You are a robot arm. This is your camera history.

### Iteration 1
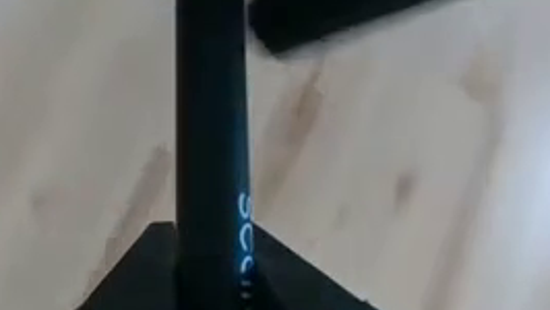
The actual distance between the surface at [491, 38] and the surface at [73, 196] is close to 25 cm.
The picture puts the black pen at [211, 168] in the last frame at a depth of 9 cm.

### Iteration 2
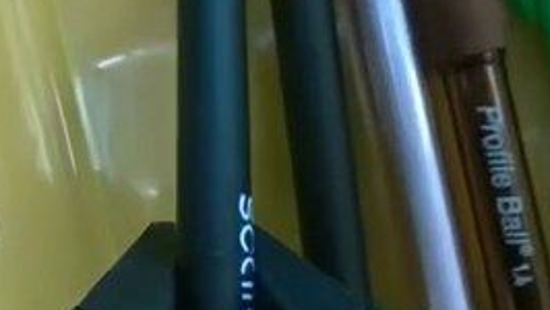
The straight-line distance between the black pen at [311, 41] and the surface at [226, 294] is 4 cm.
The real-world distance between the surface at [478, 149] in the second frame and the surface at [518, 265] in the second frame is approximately 2 cm.
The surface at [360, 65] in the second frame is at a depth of 11 cm.
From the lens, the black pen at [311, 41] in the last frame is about 11 cm away.
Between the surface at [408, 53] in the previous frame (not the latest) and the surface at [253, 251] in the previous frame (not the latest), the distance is 30 cm.
